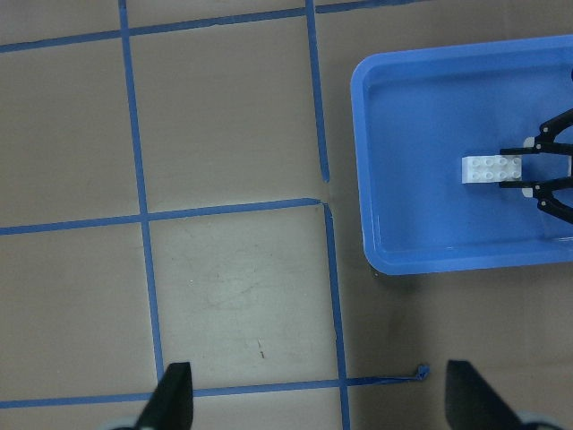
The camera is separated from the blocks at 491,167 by 50 centimetres.
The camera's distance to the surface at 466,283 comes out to 53 centimetres.
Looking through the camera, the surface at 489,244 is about 52 centimetres away.
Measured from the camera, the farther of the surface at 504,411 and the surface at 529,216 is the surface at 529,216.
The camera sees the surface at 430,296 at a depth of 53 centimetres.
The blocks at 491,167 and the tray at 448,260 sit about 12 centimetres from each other.
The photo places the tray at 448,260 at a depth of 50 centimetres.
